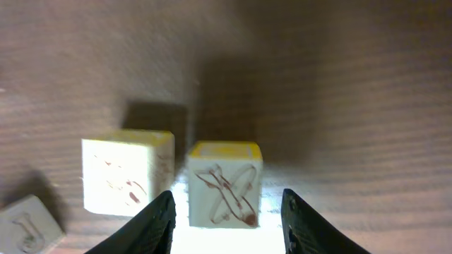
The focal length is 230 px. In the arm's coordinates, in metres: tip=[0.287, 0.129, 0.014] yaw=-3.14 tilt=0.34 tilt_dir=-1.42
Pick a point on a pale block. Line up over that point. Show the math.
Pale block: at (32, 233)
Spot straight below the gripper: (223, 210)
Gap right in the picture ≈ -0.098 m
Gap up in the picture ≈ -0.023 m
Picture right, in the arm's axes = (cos(yaw), sin(yaw)) = (cos(-3.14), sin(-3.14)) = (-1.000, -0.002)
Picture up, in the arm's axes = (-sin(yaw), cos(yaw)) = (0.002, -1.000)
Move = gap right × picture right + gap up × picture up = -0.098 × (-1.000, -0.002) + (-0.023) × (0.002, -1.000) = (0.098, 0.023) m
Target = tip + move = (0.287, 0.129) + (0.098, 0.023) = (0.385, 0.152) m
Distance to move = √(0.098² + 0.023²) = 0.101 m
Lined up before the move (within 0.02 m)? 0.101 ≥ 0.02, so no
